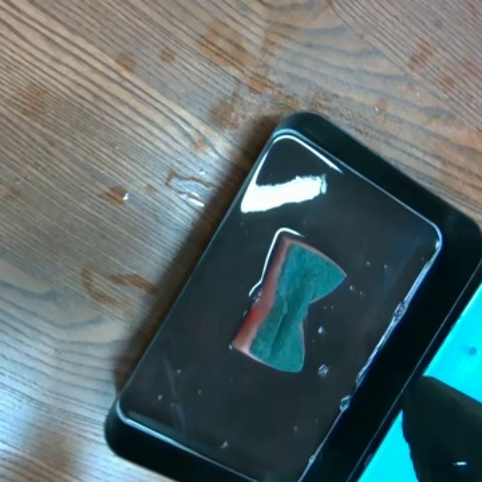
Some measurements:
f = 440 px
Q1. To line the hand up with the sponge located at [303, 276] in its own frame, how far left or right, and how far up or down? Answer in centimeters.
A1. right 8.4 / down 10.2

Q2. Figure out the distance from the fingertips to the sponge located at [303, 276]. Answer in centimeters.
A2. 26.0

